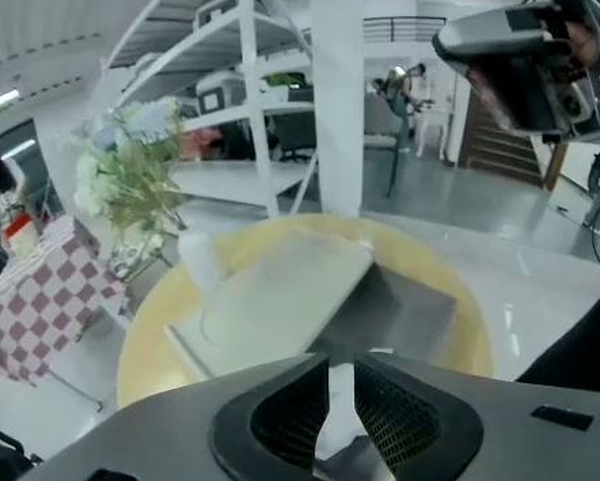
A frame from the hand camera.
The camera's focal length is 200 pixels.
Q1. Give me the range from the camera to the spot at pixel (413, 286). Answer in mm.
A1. approx. 253 millimeters

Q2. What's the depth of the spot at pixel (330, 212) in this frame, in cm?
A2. approx. 145.0 centimeters

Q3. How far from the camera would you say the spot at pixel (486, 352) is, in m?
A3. approx. 0.189 meters

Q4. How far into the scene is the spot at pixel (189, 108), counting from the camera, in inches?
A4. approx. 53.6 inches

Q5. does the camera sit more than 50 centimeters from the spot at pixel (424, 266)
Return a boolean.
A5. false

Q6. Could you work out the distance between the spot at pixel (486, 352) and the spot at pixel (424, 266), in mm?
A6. approx. 195 millimeters

